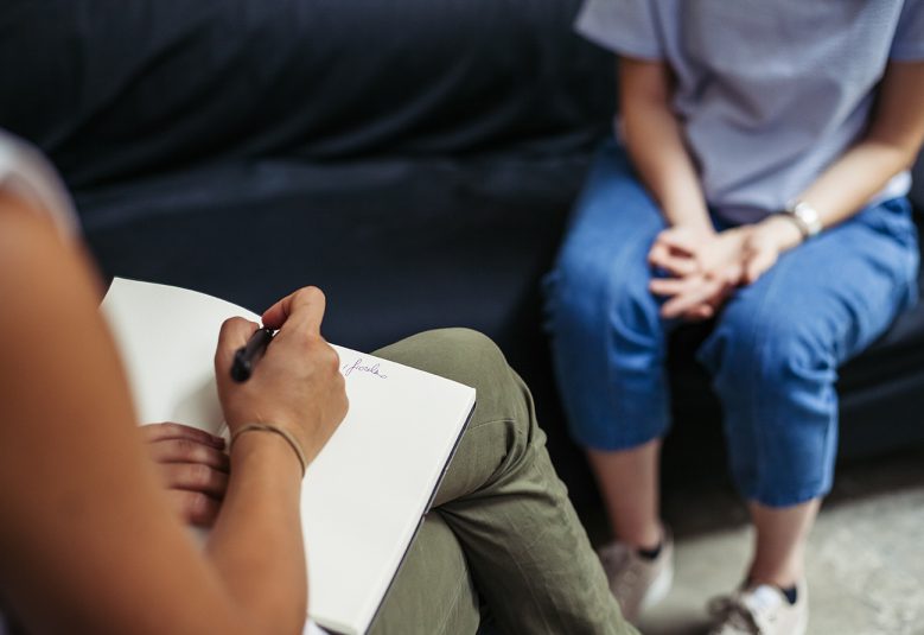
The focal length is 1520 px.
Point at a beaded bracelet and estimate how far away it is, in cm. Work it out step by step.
Pixel: (280, 433)
Opposite edges: (243, 425), (307, 461)
Size in pixels = √((307 − 243)² + (461 − 425)²) = 73 px
Physical size ≈ 5.5 cm
Depth = focal length × physical size ÷ size in pixels = 1520 × 5.5 ÷ 73 = 114.5 cm
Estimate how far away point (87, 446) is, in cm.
95.7
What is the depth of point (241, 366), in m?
1.178
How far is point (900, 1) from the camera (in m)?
1.588
